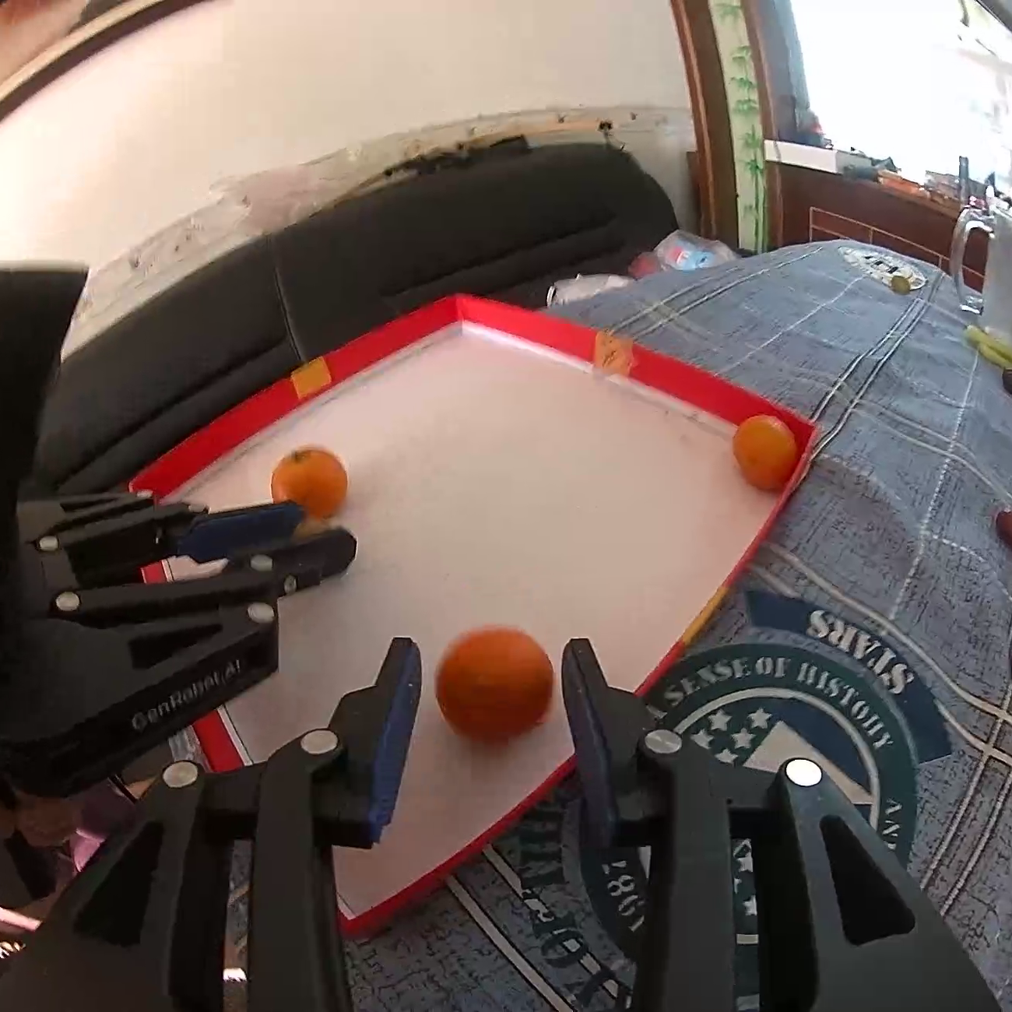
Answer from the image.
Tell me how wide the small round orange fruit at (493, 679) is.
[A] 9 centimeters [B] 5 centimeters [C] 3 centimeters [D] 15 centimeters
C

distance from camera to the tray at (545, 476)?
[A] 33 centimeters [B] 21 centimeters
B

distance from the tray at (545, 476) to the small round orange fruit at (493, 679)?
[A] 83 centimeters [B] 22 centimeters [C] 43 centimeters [D] 11 centimeters
D

